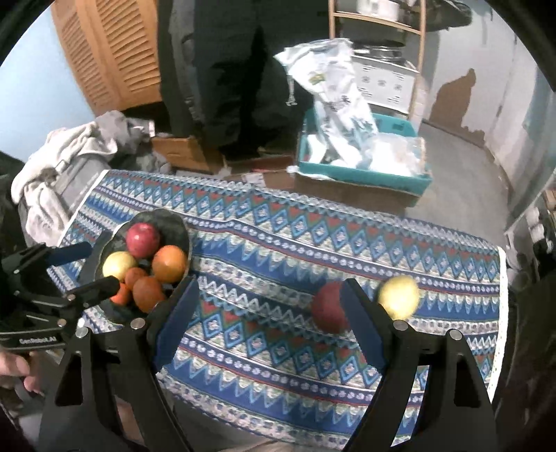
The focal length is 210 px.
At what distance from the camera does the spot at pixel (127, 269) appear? Around 13 inches.
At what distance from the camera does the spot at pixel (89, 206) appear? Around 19 inches.
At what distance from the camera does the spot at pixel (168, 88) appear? Around 21 inches.
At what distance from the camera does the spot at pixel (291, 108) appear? Around 21 inches.
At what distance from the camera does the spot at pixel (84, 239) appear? Around 17 inches.
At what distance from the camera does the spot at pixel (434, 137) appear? Around 41 inches.
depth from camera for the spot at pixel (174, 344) Around 3 inches.
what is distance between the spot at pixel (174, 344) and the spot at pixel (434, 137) Around 65 inches.
